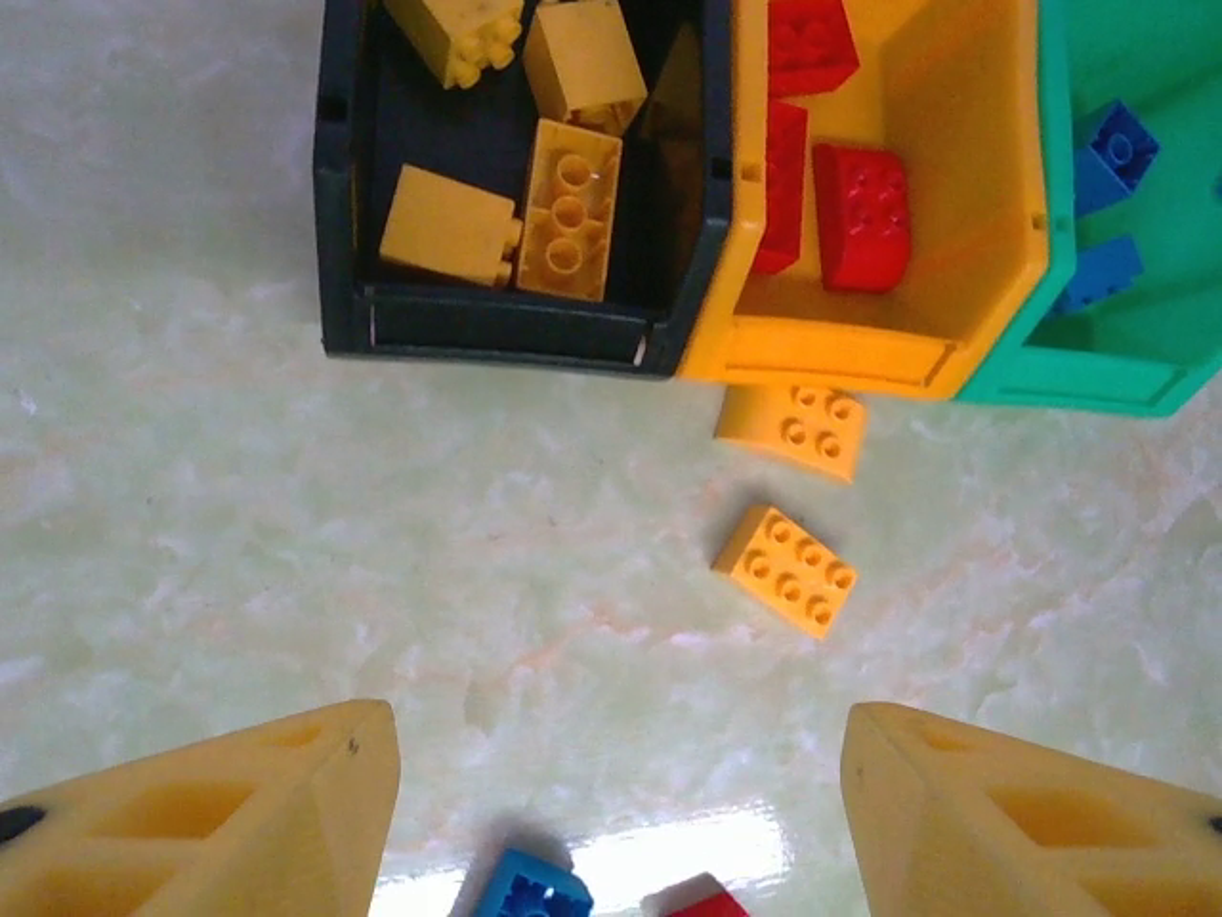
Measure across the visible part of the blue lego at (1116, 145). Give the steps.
Actual span ~ 4.3 cm
Edges: (1116, 102), (1116, 201)
Span in the image = 201 - 102 = 99 px
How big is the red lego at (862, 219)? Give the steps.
Actual span ~ 5.8 cm
Edges: (859, 149), (867, 290)
Span in the image = sqrt((867 - 859)**2 + (290 - 149)**2) = 141 px
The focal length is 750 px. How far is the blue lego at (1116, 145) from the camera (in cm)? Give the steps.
Depth = focal length * actual span / span in the image = 750 * 4.3 / 99 = 32.6 cm
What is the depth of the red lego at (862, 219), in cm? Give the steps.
Depth = focal length * actual span / span in the image = 750 * 5.8 / 141 = 30.9 cm
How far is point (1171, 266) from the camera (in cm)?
33.2
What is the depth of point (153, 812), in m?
0.07
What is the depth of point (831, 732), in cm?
31.3
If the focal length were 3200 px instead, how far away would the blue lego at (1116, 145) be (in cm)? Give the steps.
Depth = focal length * actual span / span in the image = 3200 * 4.3 / 99 = 139.0 cm
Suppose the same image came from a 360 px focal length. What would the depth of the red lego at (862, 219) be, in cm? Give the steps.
Depth = focal length * actual span / span in the image = 360 * 5.8 / 141 = 14.8 cm
